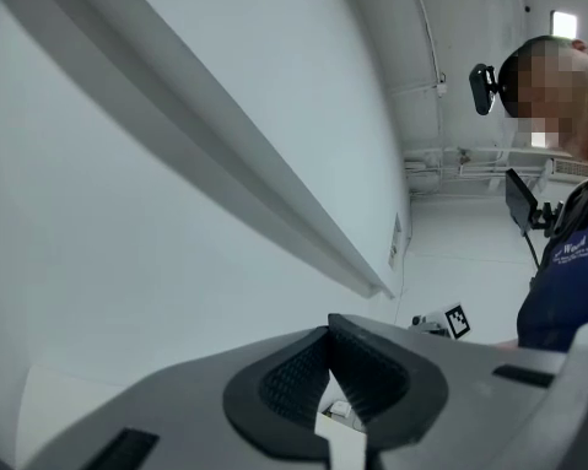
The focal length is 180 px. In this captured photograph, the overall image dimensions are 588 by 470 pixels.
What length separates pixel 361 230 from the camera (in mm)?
965

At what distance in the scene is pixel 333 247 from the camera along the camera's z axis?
3.496ft

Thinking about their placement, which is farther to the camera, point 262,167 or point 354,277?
point 354,277

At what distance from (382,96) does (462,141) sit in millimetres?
1407

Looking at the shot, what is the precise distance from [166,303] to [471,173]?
315.1 cm

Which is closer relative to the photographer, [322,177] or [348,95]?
[322,177]

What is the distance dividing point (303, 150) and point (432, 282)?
2438mm

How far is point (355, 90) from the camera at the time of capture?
81.4cm

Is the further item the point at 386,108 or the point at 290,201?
the point at 386,108

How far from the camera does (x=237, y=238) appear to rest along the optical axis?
59.5cm

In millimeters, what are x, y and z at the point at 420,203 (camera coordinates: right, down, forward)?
(2025, -508, 2521)

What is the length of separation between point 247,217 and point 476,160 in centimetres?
285.9

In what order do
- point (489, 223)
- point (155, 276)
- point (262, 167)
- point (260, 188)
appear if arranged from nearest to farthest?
point (155, 276), point (262, 167), point (260, 188), point (489, 223)

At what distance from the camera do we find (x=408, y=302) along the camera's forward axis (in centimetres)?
204.5

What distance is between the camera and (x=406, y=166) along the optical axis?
209.4 centimetres

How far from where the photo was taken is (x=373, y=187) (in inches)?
43.20

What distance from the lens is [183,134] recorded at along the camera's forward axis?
43.1 cm

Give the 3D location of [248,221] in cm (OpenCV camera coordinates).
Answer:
(-15.3, -4.5, 62.3)

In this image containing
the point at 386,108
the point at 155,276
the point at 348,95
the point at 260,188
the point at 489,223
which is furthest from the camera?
the point at 489,223

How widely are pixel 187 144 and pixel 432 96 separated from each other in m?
2.11

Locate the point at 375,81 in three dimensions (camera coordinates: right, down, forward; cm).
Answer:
(58.4, -119.3, 107.0)

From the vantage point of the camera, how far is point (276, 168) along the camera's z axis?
1.779 feet

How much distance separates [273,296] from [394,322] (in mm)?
2075
